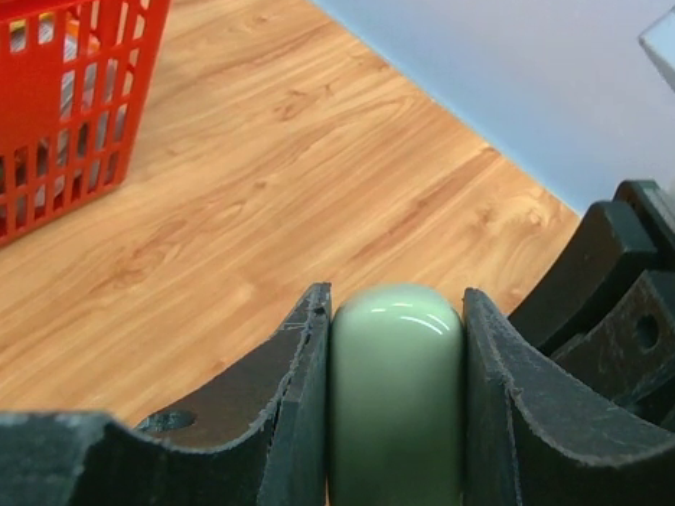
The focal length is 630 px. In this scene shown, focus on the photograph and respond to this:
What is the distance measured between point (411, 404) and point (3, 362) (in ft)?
1.308

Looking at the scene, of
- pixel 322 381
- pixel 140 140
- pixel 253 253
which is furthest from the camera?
pixel 140 140

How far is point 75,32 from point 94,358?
0.216 meters

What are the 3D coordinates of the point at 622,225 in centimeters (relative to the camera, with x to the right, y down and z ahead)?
(7.2, -0.7, 15.1)

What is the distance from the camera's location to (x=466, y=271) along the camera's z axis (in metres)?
0.586

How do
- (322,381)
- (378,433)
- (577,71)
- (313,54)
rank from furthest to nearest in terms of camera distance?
1. (313,54)
2. (577,71)
3. (378,433)
4. (322,381)

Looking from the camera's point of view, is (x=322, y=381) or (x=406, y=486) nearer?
(x=322, y=381)

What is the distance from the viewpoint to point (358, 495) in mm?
119

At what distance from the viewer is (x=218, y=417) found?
0.254 ft

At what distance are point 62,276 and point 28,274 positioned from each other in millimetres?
23

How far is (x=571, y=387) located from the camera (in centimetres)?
8.7

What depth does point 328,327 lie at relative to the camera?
119 mm

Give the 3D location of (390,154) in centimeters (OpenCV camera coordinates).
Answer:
(5.6, -10.4, 65.3)

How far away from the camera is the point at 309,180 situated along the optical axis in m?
0.603

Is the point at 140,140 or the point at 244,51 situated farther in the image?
the point at 244,51

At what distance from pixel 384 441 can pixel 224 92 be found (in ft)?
1.881

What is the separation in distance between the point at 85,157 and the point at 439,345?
1.344 feet

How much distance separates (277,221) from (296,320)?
17.62 inches

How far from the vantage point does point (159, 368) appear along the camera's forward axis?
461 mm

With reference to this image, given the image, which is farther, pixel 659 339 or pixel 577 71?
pixel 577 71

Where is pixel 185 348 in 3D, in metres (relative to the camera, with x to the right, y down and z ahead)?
(-0.110, 0.069, 0.474)

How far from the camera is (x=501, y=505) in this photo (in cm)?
7.5

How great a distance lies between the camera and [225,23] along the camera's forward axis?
708 mm
